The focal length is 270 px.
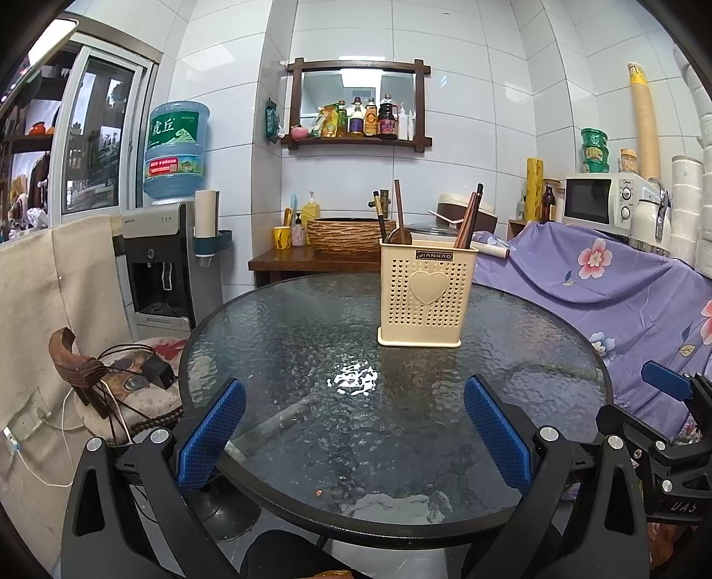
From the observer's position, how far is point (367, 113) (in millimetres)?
1138

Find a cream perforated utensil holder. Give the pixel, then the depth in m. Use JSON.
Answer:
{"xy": [426, 294], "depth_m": 0.384}

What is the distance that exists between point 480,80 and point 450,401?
171.2 cm

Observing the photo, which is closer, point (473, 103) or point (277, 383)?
point (277, 383)

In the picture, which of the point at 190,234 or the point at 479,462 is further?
the point at 190,234

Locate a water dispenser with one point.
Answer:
[165,258]

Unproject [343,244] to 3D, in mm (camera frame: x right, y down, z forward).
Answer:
(-48, -209, 1026)

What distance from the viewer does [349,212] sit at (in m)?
1.389

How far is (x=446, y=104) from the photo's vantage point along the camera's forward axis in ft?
3.808

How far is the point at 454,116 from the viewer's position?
1.184 metres

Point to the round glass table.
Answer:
[312,365]

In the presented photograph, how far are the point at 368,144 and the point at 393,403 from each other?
1342 mm

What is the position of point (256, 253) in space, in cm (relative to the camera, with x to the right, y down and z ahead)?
(-42.1, -19.6, 109.7)

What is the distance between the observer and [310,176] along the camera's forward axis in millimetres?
1331

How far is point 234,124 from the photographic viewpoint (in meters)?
0.881

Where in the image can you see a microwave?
[601, 201]

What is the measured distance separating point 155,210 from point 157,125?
342mm

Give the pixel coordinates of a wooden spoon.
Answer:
(399,218)

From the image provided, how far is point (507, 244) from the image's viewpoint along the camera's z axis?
0.976m

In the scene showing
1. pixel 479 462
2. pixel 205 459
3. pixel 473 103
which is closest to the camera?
pixel 205 459

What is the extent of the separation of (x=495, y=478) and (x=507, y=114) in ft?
5.723

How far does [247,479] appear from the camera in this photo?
0.180 meters

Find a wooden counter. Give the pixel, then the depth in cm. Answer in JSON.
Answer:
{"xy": [285, 258], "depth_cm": 104.9}
